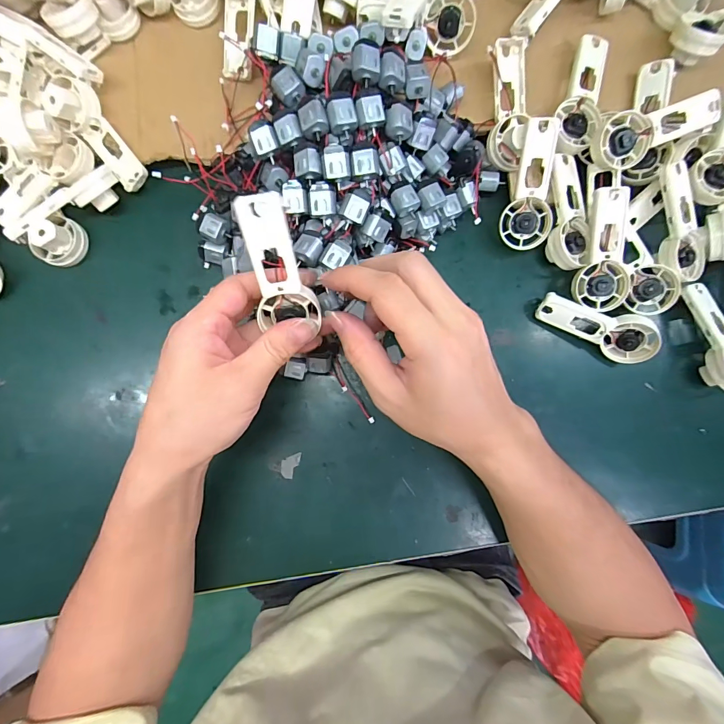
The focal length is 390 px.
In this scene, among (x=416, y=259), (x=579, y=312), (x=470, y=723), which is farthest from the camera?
(x=579, y=312)

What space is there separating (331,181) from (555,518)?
27.1 cm

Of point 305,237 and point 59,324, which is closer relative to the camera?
point 305,237

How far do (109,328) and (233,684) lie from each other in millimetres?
299

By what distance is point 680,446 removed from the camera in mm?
335

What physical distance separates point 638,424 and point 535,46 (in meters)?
0.338

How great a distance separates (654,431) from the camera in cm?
33.9

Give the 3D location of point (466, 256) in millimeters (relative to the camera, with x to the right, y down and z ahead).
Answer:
(92, -93, 343)

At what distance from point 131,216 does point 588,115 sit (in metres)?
0.389

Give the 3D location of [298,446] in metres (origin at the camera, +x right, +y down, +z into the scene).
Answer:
(-0.054, 0.071, 0.327)

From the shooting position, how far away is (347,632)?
33.9cm

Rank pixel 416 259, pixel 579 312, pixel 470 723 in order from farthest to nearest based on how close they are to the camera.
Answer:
1. pixel 579 312
2. pixel 470 723
3. pixel 416 259

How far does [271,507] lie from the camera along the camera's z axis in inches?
12.71

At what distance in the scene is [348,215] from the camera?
0.908 feet

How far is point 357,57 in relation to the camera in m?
0.262

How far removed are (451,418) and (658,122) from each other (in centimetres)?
28.5

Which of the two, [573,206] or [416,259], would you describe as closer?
[416,259]

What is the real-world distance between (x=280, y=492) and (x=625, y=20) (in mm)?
498

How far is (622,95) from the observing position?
32.8 cm

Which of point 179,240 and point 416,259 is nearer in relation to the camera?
point 416,259

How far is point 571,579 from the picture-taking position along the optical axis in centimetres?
26.0

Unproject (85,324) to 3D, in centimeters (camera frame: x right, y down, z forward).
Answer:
(-23.5, -3.2, 33.1)

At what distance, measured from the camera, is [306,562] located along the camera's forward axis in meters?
0.323
